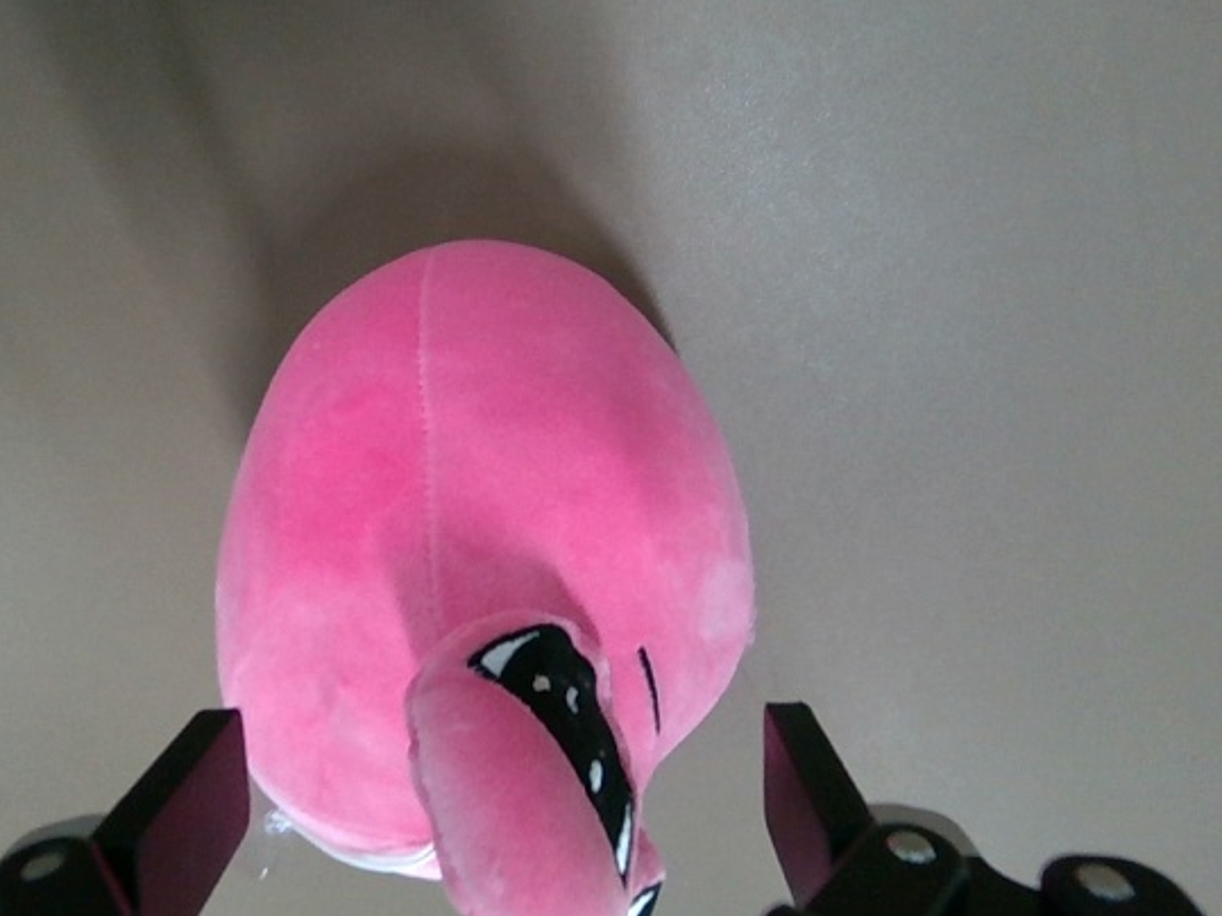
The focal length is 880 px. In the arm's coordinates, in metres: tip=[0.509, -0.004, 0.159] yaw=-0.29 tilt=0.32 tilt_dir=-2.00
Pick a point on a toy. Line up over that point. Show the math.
Toy: pixel (484, 590)
Going straight down, the gripper lands at: (505, 719)
Gap right in the picture ~ -0.006 m
Gap up in the picture ~ 0.012 m
Picture right, in the arm's axes = (cos(yaw), sin(yaw)) = (cos(-0.29), sin(-0.29)) = (0.958, -0.286)
Picture up, in the arm's axes = (-sin(yaw), cos(yaw)) = (0.286, 0.958)
Move = gap right * picture right + gap up * picture up = -0.006 * (0.958, -0.286) + 0.012 * (0.286, 0.958) = (-0.002, 0.013) m
Goal = tip + move = (0.509, -0.004) + (-0.002, 0.013) = (0.507, 0.009) m
Length of the move = sqrt((-0.002)**2 + 0.013**2) = 0.013 m
Lined up already (within 0.02 m)? 0.013 < 0.02, so yes
